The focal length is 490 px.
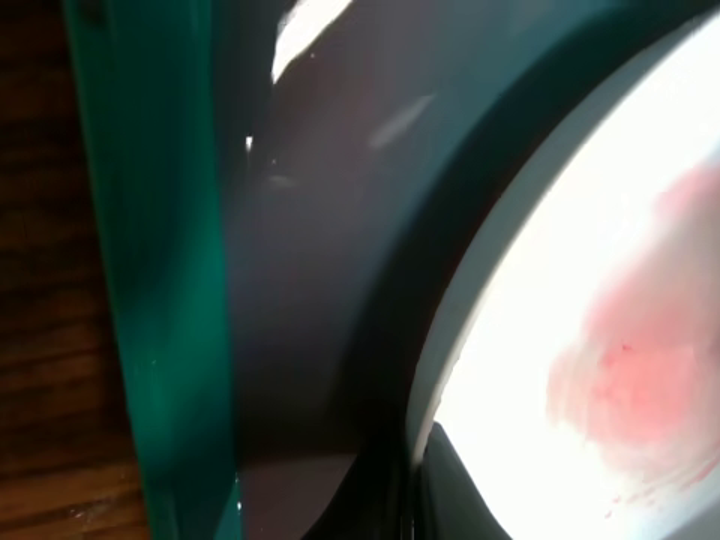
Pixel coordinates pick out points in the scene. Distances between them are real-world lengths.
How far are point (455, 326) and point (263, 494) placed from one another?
5.0 centimetres

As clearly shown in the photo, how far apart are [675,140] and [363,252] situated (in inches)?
2.81

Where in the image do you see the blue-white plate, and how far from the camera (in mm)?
[570,225], 95 mm

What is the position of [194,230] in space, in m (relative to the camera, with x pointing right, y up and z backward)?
(-0.023, 0.006, -0.072)

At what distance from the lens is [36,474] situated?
0.08m

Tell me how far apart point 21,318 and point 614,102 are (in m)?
0.10

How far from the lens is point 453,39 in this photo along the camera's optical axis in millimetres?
75

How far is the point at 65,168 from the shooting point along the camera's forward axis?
2.68 inches

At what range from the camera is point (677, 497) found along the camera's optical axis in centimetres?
14.5

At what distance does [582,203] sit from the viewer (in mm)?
94

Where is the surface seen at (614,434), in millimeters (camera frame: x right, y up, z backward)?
(68, -44, -124)

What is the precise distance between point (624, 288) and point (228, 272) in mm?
88

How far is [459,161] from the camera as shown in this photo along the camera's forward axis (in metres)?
0.08

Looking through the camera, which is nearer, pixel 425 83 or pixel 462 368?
pixel 425 83

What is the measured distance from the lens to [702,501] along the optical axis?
151 millimetres

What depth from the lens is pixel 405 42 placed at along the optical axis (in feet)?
0.24

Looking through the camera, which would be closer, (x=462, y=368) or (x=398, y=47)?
(x=398, y=47)
